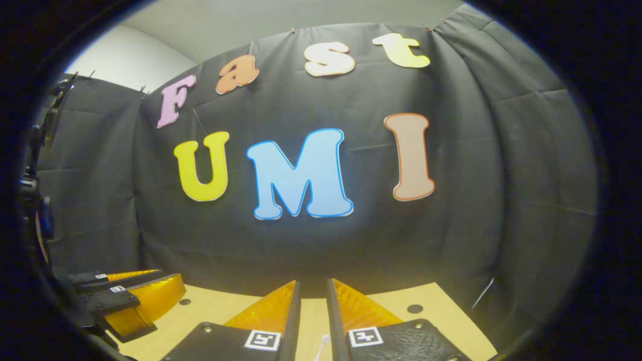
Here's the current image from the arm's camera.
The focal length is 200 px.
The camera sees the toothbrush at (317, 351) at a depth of 308 millimetres.
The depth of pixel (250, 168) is 638 millimetres.
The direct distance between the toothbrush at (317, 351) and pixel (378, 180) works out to 561 millimetres.
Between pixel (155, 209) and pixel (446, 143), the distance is 1239 millimetres.
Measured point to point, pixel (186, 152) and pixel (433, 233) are 991 millimetres apart.
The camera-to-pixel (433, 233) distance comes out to 551 millimetres.
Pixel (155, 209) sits 707 millimetres from the camera.
